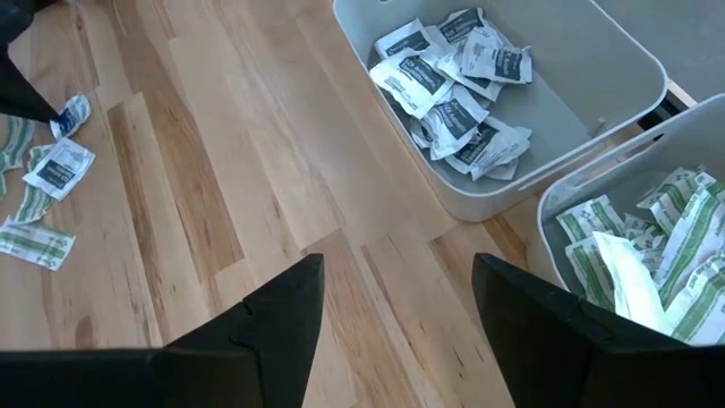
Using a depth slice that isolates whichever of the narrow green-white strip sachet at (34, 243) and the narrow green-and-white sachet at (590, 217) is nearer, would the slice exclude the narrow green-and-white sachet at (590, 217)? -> no
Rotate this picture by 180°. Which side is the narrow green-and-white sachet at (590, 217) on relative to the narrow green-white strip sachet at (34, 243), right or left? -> left
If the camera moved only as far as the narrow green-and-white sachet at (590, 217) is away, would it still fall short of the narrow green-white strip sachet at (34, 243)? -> yes
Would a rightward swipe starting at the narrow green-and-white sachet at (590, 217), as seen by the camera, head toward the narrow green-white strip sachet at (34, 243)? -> no
